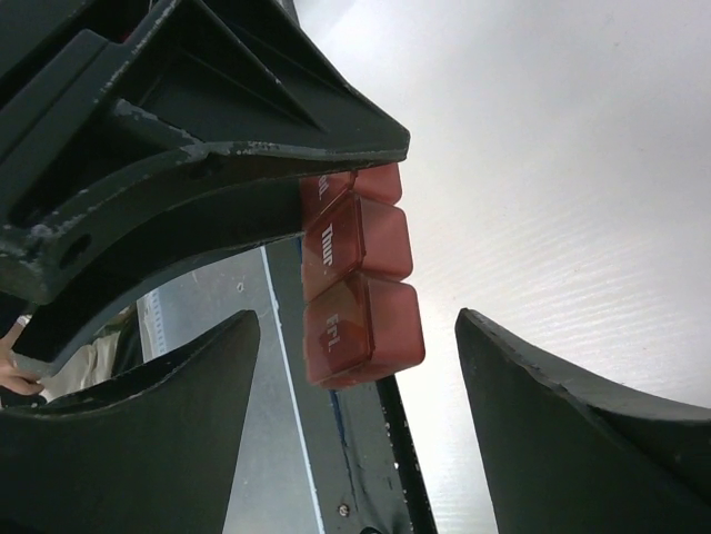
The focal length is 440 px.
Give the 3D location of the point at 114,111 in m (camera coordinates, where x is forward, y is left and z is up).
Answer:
(0.086, 0.049, 0.032)

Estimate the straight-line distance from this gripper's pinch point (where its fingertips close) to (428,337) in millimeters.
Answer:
195

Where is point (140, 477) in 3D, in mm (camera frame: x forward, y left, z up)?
(72, 37, -35)

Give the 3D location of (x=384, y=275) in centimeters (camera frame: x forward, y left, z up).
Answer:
(13.7, -0.8, -0.2)

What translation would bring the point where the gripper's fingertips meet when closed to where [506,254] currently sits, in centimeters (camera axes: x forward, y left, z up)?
(13.8, -9.7, 2.7)

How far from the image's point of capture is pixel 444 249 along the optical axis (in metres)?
0.322

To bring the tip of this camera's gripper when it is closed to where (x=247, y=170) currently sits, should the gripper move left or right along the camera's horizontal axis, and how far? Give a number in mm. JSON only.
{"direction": "left", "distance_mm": 27}

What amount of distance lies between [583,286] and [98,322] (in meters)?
0.242

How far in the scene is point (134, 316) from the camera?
97.0 cm

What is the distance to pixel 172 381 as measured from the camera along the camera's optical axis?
3.43 inches

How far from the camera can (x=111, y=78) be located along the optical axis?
3.29 inches

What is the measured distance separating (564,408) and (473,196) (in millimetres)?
248

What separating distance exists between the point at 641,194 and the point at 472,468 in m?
0.209

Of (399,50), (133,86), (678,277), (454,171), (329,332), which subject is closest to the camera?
(133,86)

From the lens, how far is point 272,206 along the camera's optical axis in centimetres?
16.3

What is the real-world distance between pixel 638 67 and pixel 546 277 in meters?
0.124

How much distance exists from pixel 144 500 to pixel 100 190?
5.5cm

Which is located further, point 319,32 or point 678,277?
point 319,32

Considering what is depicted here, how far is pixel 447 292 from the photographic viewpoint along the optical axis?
32.1 centimetres

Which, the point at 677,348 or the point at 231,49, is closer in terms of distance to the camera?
the point at 231,49

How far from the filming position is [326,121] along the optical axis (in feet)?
0.423

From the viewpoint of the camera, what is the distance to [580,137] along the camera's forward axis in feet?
0.829

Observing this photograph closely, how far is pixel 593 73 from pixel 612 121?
0.103 feet

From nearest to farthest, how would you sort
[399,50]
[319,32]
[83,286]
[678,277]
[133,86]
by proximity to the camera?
[133,86], [83,286], [678,277], [399,50], [319,32]

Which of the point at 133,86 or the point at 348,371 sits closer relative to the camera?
the point at 133,86

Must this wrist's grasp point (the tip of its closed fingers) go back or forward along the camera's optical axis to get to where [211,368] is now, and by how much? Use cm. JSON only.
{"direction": "back", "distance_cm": 4.4}

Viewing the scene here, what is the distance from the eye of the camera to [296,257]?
0.448 meters
